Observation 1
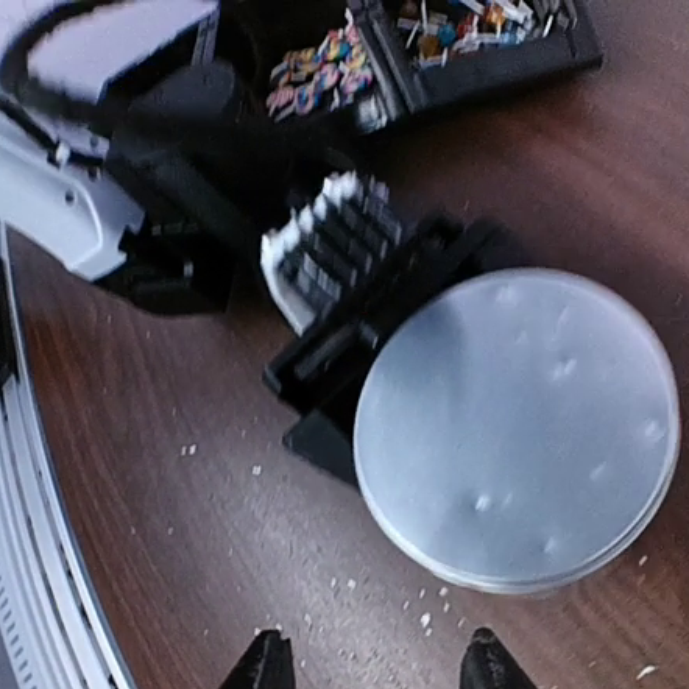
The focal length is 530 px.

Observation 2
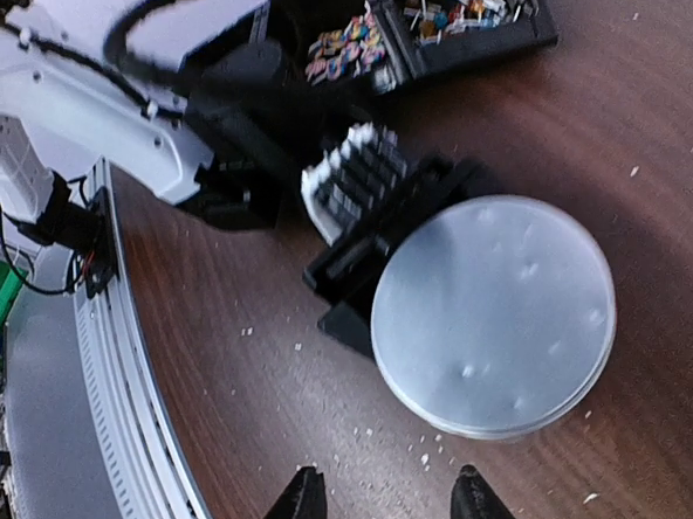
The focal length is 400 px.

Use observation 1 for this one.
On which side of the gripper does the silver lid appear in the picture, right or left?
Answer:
right
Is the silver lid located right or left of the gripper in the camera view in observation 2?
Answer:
right
